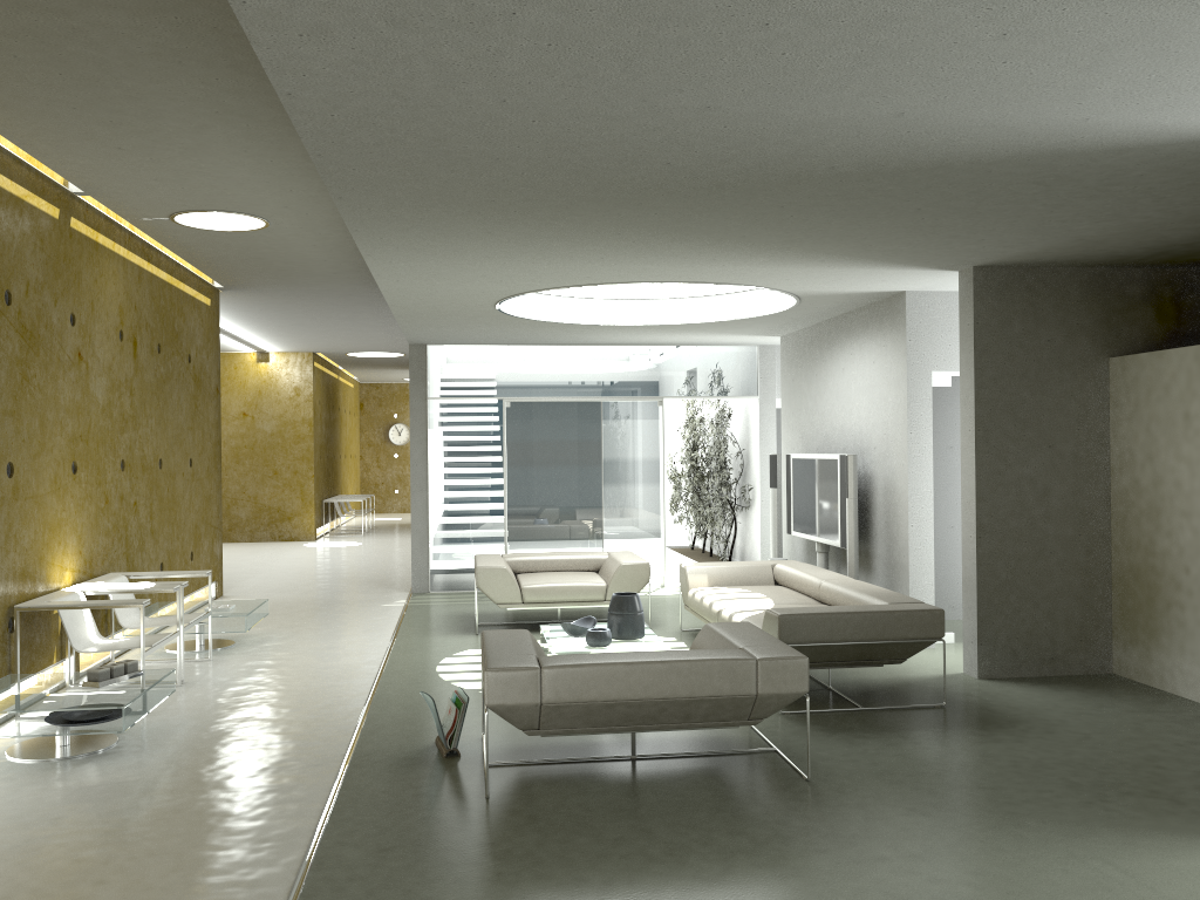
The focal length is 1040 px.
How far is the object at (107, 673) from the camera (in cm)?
566.1
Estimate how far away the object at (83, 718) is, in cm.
530.6
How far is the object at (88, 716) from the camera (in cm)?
530.6
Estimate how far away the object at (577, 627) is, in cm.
739.5
